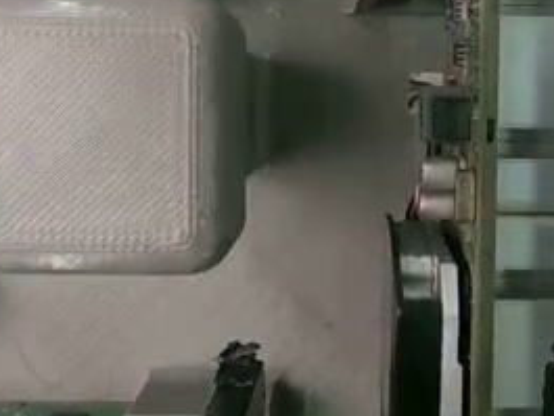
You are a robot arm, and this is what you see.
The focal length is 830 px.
The z-distance from the camera to the spot at pixel (266, 40) is twenty-two centimetres.
A string stretched from the spot at pixel (542, 247) to the spot at pixel (538, 168) would measure two centimetres.
The distance from the camera to the spot at pixel (208, 322) is twenty-three centimetres.
Judging by eye, the spot at pixel (542, 247) is twenty-three centimetres from the camera.
In this image, the depth of the spot at pixel (337, 34) is roughly twenty-two centimetres.
